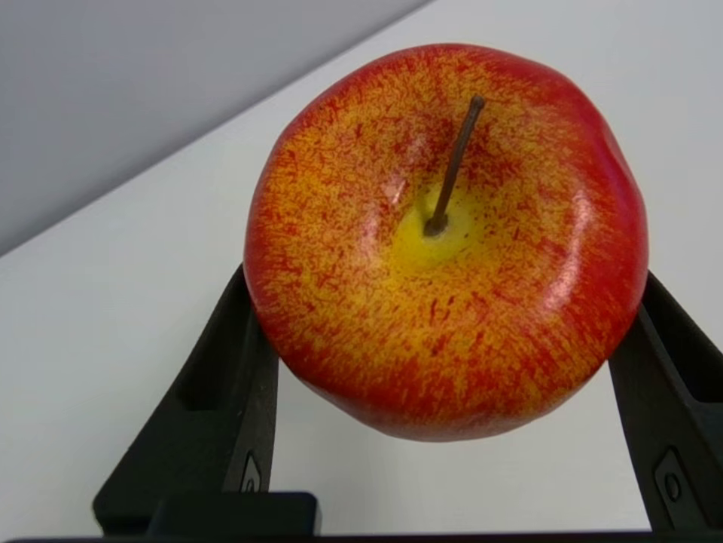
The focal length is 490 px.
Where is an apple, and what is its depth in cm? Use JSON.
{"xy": [446, 314], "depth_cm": 7.4}
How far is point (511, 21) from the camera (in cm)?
37.2
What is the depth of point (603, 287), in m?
0.074
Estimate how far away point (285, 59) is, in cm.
34.2
